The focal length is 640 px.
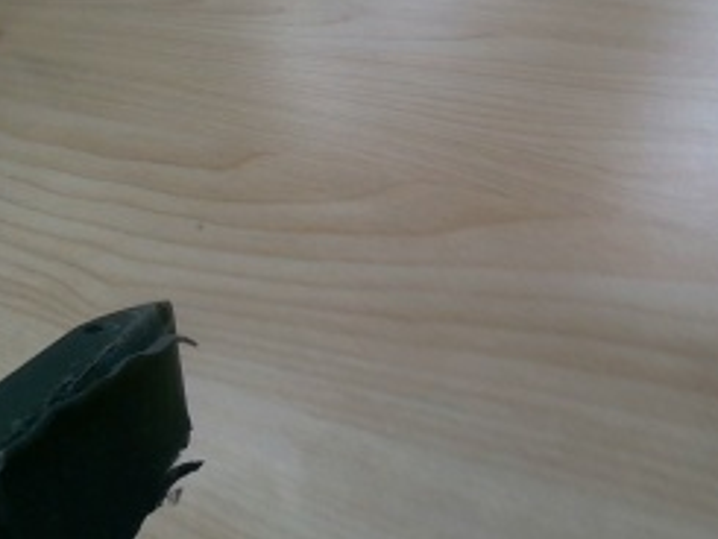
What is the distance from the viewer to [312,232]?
0.194 m

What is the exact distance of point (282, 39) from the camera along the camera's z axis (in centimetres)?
28.1

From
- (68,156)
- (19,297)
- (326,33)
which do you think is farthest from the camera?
(326,33)

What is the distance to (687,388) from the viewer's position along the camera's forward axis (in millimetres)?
137

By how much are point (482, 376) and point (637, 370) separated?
0.120 ft

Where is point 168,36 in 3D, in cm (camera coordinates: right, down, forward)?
(-8.3, -10.3, 29.8)

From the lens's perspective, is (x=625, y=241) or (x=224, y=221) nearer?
(x=625, y=241)

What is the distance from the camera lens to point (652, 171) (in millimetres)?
188

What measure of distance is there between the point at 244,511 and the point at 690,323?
0.113 metres

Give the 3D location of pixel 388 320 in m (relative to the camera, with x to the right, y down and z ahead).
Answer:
(0.008, 0.013, 0.166)

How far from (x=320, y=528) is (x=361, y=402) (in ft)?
0.100

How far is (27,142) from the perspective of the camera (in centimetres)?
25.6

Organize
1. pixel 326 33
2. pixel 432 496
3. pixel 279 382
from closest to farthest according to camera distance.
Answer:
pixel 432 496 → pixel 279 382 → pixel 326 33

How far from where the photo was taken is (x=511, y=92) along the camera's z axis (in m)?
0.229

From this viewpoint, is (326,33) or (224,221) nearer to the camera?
(224,221)

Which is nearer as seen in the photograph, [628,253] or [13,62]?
[628,253]

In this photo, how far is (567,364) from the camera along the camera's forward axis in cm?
14.7

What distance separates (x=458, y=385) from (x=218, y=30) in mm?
216

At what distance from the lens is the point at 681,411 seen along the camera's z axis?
5.23 inches

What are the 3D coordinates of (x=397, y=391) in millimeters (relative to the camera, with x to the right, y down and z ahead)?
(10, 29, 151)

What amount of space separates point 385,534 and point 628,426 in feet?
0.189

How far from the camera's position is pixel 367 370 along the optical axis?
15.6 cm

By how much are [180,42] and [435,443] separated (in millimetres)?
226
